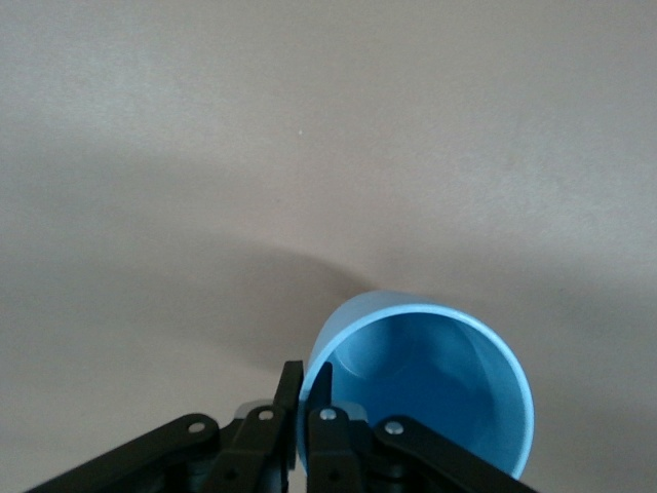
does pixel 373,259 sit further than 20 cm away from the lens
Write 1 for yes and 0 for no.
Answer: 1
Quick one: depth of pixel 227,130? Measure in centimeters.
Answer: Looks like 22.8 cm.
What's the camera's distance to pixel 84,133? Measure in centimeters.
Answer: Its depth is about 22.8 cm.
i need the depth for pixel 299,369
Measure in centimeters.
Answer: That's 15.7 cm.
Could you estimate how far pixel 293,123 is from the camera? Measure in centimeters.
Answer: Around 22.7 cm.
